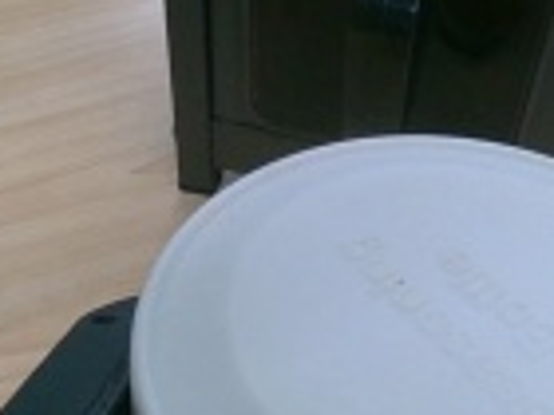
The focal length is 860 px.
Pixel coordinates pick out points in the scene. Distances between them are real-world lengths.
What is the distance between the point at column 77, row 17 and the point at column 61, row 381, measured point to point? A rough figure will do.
~368 mm
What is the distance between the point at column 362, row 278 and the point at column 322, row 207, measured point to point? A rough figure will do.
~10 mm
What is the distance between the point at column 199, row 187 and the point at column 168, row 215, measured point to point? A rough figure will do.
~15 mm
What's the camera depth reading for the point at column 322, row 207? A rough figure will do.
Somewhere near 82 mm.
